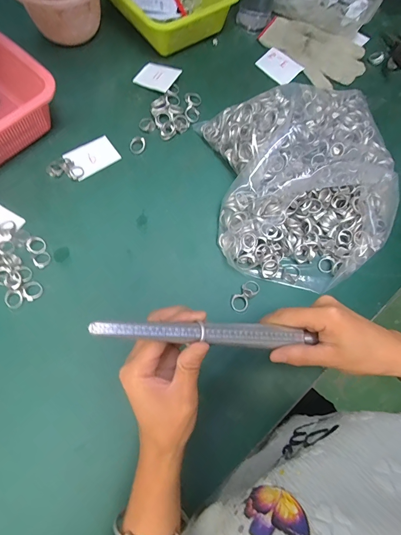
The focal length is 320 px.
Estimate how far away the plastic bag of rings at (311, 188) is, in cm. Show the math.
Edge pixels: (300, 84), (300, 289)
Real size ≈ 30.1 cm
Size in pixels = 289 - 84 = 205 px
Depth = focal length × real size / size in pixels = 320 × 30.1 / 205 = 47.0 cm
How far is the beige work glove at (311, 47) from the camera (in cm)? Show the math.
Edge pixels: (274, 17), (354, 79)
Real size ≈ 19.3 cm
Size in pixels = √((354 - 274)² + (79 - 17)²) = 101 px
Depth = focal length × real size / size in pixels = 320 × 19.3 / 101 = 61.1 cm
